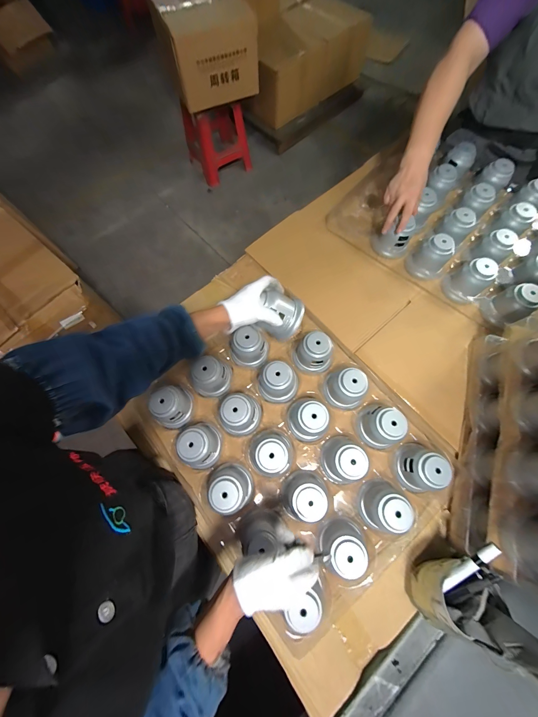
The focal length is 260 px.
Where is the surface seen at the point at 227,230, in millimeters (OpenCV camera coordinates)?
(-287, -886, 1766)

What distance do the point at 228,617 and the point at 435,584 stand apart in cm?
32.7

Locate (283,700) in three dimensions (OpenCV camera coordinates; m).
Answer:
(0.048, 1.107, 0.825)

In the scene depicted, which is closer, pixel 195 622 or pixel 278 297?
pixel 195 622

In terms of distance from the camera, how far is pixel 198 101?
1.366 meters

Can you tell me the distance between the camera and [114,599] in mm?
204

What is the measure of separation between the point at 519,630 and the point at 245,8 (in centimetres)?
205.3

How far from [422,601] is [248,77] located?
7.068 feet

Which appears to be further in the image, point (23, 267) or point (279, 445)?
point (23, 267)

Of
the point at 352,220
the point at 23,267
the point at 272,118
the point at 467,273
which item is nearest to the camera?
the point at 467,273

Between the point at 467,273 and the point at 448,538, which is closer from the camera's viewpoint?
the point at 448,538

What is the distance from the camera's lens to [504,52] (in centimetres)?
57.4

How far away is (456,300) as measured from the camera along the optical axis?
62.4cm

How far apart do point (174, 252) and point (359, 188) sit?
50.87 inches

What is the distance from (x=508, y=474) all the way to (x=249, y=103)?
218.6 cm

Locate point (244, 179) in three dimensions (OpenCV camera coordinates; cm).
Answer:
(-17.9, -129.7, 184.6)

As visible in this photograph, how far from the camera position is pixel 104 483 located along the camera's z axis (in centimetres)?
24.6

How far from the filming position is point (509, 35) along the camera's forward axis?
55.7 centimetres

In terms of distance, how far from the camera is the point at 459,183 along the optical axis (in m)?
0.752

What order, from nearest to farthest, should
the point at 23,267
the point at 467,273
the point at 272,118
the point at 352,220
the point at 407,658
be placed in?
the point at 407,658 < the point at 467,273 < the point at 352,220 < the point at 23,267 < the point at 272,118

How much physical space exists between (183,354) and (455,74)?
765 millimetres

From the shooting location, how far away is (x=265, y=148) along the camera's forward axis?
1884mm

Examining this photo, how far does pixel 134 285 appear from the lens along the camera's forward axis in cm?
161.6
